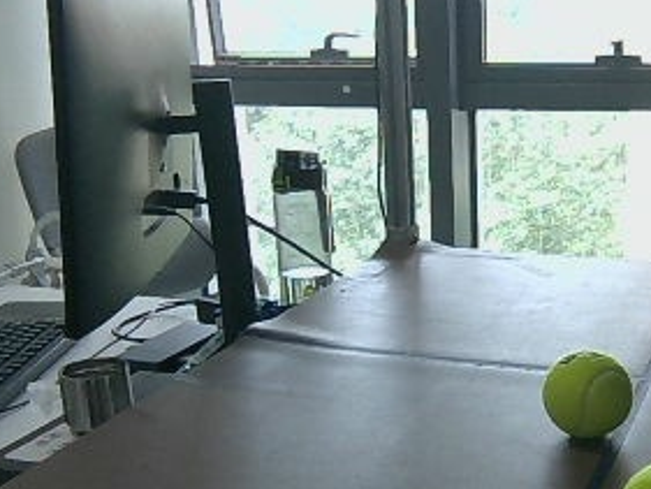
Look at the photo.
**Question:** How much further from the camera does point (x=66, y=358) appear to be than point (x=510, y=385) (metres)? Leave out the unit.
**Answer:** 0.44

**Question:** Ranking point (x=281, y=487) and point (x=8, y=348) by distance from the camera, which comes out farther?
**Answer:** point (x=8, y=348)

**Question:** How far away from the viewer does point (x=186, y=149) sit (metres)? Leave out the unit.
**Answer:** 1.31

**Question:** Estimate how far point (x=8, y=348) lies from point (x=186, y=149) in the physical scene. I need it in metres. Leave out the unit.
**Answer:** 0.33

**Question:** What's the camera depth reading for point (x=26, y=404) (metres)? Leave out the unit.
**Answer:** 1.22

**Question:** How far does point (x=66, y=358) sit from point (x=142, y=198) (metres)? Leave out the unit.
**Answer:** 0.29

